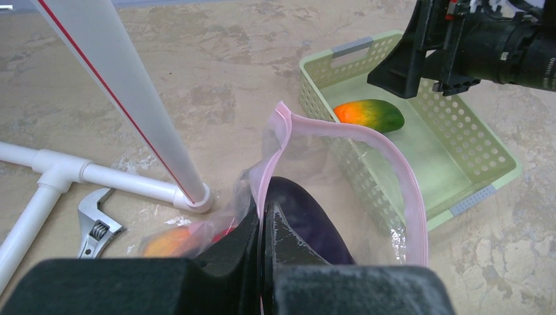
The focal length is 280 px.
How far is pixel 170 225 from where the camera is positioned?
1.251 ft

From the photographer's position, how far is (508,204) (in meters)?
0.454

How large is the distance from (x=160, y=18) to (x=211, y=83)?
0.187 metres

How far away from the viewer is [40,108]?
43.2 centimetres

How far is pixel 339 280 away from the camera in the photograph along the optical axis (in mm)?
32

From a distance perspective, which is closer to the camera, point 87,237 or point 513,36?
point 513,36

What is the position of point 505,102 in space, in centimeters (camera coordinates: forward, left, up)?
(55.0, -44.1, 11.4)

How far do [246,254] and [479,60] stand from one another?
308mm

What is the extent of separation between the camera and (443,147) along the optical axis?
0.482 meters

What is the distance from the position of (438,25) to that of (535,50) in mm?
84

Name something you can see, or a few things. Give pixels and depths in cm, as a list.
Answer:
- wrench (95, 223): 35.9 cm
- pink zipper (387, 147): 18.7 cm

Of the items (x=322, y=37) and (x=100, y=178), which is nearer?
(x=100, y=178)

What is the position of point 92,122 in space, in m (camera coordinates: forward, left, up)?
(0.432, 0.295, 0.058)

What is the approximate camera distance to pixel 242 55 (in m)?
0.523

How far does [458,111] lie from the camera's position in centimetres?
43.9

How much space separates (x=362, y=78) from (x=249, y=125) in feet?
0.773

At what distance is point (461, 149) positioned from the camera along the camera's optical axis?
456mm

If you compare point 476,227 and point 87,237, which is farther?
point 476,227
